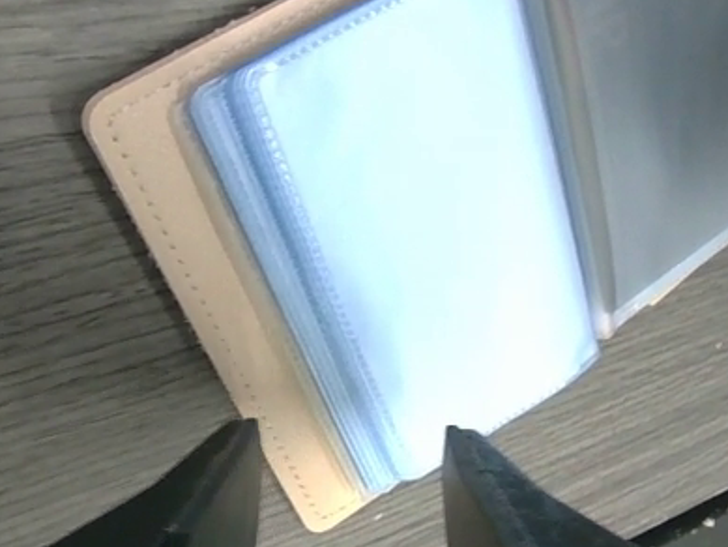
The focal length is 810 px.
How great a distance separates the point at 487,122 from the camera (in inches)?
5.97

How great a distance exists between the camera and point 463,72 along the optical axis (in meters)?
0.146

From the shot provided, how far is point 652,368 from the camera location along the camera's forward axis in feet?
0.724

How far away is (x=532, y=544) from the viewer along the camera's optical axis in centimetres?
8.5

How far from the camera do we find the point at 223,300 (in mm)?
146

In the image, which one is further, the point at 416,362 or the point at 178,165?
the point at 416,362

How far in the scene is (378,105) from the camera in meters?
0.139

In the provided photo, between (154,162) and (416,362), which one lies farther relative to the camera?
(416,362)

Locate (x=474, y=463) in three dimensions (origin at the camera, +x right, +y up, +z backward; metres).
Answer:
(0.016, -0.028, -0.118)

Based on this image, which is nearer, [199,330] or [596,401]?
[199,330]

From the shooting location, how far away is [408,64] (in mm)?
140

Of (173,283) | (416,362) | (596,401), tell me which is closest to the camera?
(173,283)

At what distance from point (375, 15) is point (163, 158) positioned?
0.135 ft

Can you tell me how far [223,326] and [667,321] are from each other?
12.8cm

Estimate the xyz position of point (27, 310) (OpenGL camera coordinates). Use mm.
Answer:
(-56, -6, -133)

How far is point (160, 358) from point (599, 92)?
0.333 ft

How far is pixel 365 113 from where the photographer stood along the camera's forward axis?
0.454ft

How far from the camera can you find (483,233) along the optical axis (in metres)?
0.159

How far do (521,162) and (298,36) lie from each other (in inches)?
1.99

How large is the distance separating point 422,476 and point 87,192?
10.3cm

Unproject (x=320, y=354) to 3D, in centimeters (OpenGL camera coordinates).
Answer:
(-0.8, -1.6, -15.5)

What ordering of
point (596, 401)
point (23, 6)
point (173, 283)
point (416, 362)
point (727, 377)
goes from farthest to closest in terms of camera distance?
point (727, 377), point (596, 401), point (416, 362), point (173, 283), point (23, 6)
